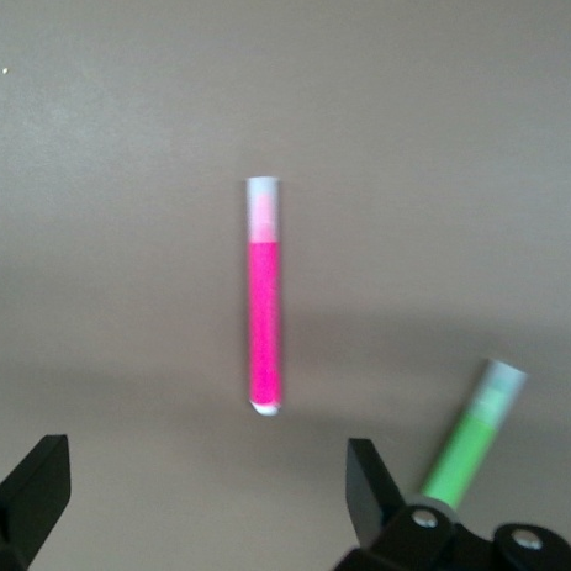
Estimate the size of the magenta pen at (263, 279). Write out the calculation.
Real span ≈ 13.2 cm
Edges: (262, 176), (265, 414)
Apparent span = sqrt((265 - 262)^2 + (414 - 176)^2) = 238 px
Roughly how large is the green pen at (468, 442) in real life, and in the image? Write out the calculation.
Real span ≈ 8.6 cm
Edges: (438, 499), (509, 366)
Apparent span = sqrt((509 - 438)^2 + (499 - 366)^2) = 151 px
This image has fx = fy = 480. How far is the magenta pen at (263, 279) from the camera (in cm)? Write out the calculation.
Distance from the camera = focal length * real span / apparent span = 480 * 13.2 / 238 = 26.6 cm
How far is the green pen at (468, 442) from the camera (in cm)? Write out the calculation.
Distance from the camera = focal length * real span / apparent span = 480 * 8.6 / 151 = 27.3 cm
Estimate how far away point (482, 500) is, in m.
0.278
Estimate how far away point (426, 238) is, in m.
0.264
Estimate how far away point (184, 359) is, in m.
0.281
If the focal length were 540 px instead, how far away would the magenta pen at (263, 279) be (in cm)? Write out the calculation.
Distance from the camera = focal length * real span / apparent span = 540 * 13.2 / 238 = 29.9 cm
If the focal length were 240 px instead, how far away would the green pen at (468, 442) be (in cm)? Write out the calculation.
Distance from the camera = focal length * real span / apparent span = 240 * 8.6 / 151 = 13.7 cm
